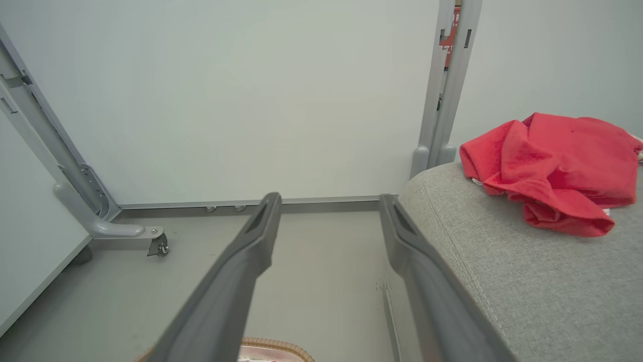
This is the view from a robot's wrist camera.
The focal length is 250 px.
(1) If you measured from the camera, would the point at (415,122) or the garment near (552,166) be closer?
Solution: The garment near (552,166), I think.
